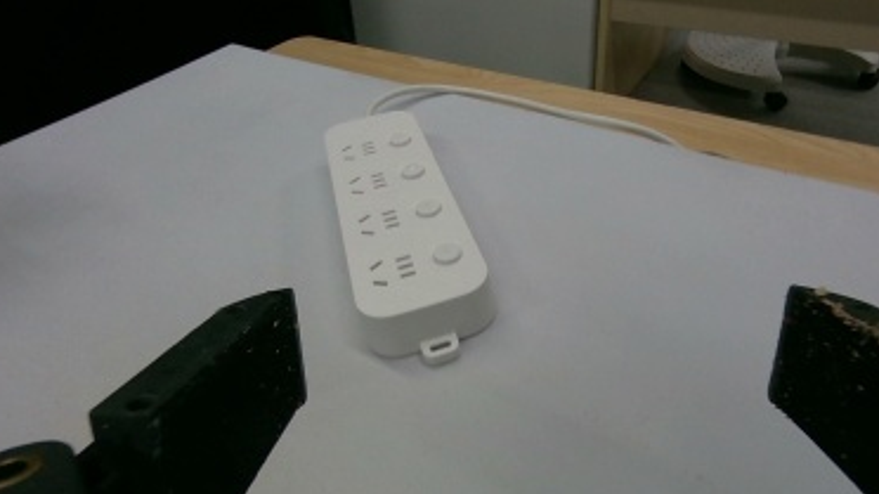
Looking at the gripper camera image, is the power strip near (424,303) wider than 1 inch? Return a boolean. True
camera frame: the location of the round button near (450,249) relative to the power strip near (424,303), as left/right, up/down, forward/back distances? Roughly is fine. 0 inches right, 1 inch up, 1 inch forward
